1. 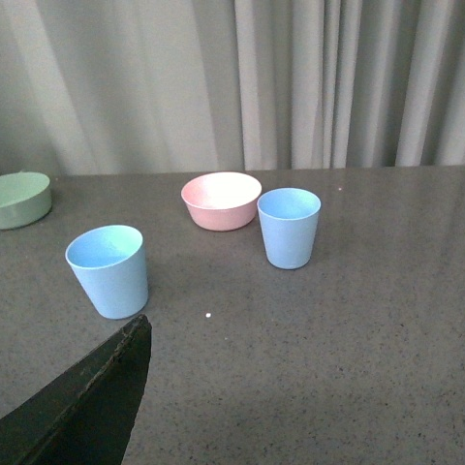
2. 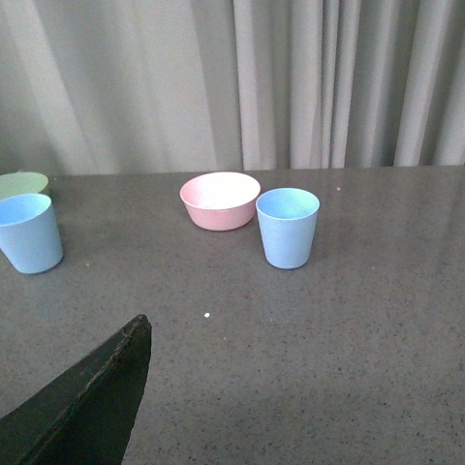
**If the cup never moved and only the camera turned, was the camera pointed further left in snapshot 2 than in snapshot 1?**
Yes

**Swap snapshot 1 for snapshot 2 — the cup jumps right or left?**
Right

